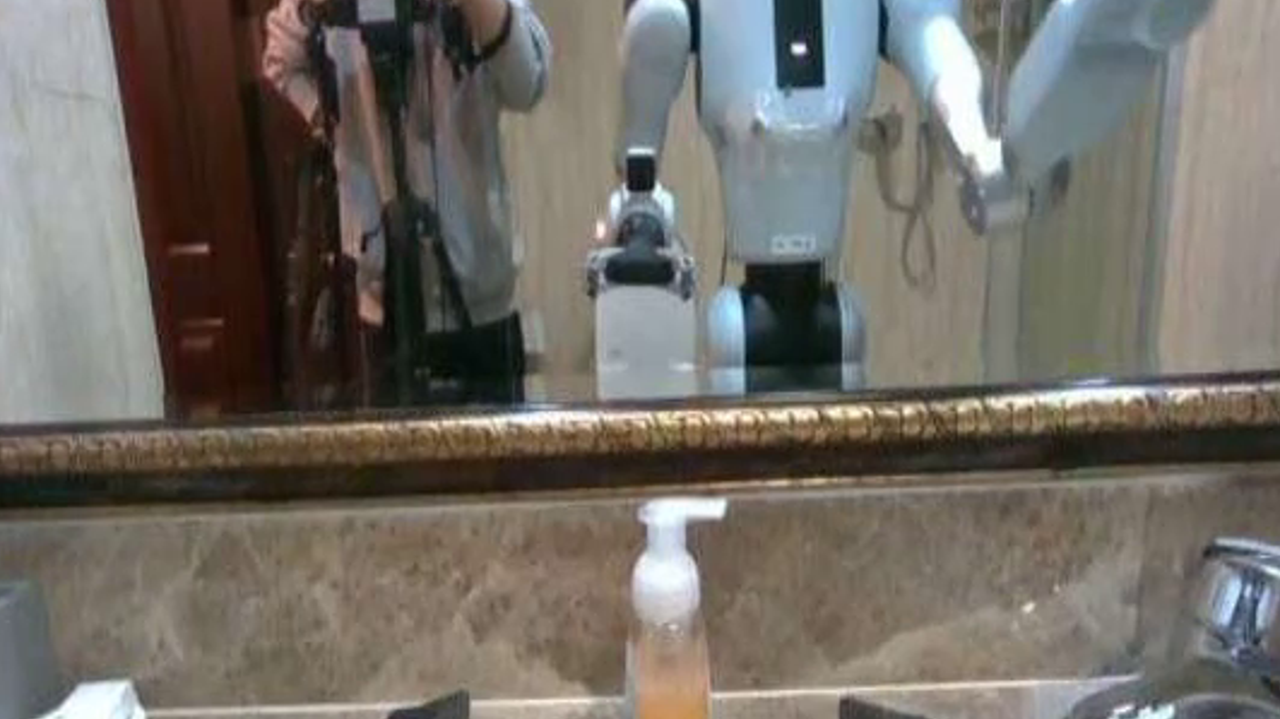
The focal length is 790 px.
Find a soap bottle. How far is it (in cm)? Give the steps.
Location: (667, 648)
Endpoints: (629, 651), (708, 653)
Size in pixels = √((708 − 629)² + (653 − 651)²) = 79 px
Physical size ≈ 4.7 cm
Distance = focal length × physical size ÷ size in pixels = 790 × 4.7 ÷ 79 = 47.0 cm
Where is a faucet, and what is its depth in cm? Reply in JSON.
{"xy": [1223, 700], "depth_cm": 47.1}
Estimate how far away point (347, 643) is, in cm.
57.8
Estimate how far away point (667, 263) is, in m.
0.696
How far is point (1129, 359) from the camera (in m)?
2.098
